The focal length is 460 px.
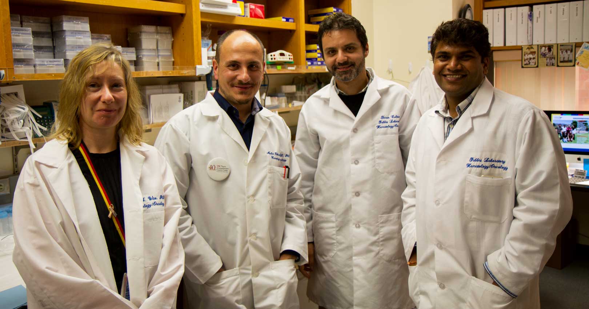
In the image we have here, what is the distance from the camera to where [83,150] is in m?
1.35

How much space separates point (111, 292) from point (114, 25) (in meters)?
1.72

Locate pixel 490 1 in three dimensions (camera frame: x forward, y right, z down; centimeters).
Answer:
(424, 181, -141)

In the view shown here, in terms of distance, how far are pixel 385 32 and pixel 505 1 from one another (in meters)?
1.07

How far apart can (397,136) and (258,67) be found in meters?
0.68

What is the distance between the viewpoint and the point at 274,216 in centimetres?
173

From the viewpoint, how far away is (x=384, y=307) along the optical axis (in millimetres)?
1945

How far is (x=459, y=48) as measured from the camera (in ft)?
5.10

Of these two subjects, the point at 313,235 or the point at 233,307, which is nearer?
the point at 233,307

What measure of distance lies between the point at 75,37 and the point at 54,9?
31 centimetres

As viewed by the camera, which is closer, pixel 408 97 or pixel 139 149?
pixel 139 149

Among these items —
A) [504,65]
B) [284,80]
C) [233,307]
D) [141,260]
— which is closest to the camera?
[141,260]

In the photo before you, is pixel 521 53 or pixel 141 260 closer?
pixel 141 260

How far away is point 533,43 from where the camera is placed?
398 cm

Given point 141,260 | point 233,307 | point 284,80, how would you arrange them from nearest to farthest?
point 141,260 < point 233,307 < point 284,80

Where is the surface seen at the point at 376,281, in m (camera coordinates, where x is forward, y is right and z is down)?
(1.93, 0.34, 0.54)

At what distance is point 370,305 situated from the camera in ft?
6.36

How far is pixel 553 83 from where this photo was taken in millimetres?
4250

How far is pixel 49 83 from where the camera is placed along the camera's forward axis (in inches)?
89.8

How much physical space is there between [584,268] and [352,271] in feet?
9.06

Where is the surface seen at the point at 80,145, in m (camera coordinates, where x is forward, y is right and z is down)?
(1.35, -0.63, -0.03)

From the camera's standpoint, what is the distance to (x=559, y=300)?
3186 millimetres

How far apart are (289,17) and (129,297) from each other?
251cm
